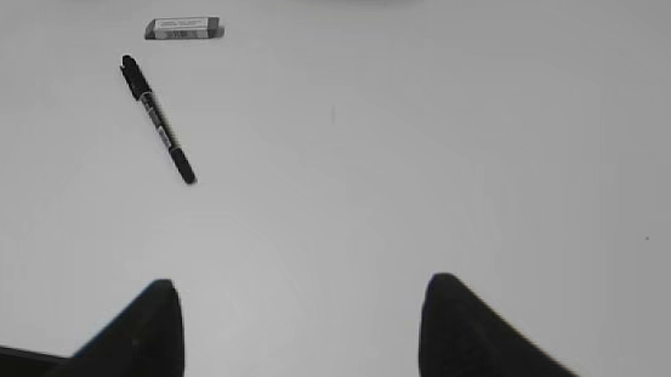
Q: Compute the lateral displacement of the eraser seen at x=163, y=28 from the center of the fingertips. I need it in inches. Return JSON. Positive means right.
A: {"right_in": -4.3}
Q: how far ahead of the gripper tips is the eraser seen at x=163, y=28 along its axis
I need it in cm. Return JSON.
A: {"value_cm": 42.0}
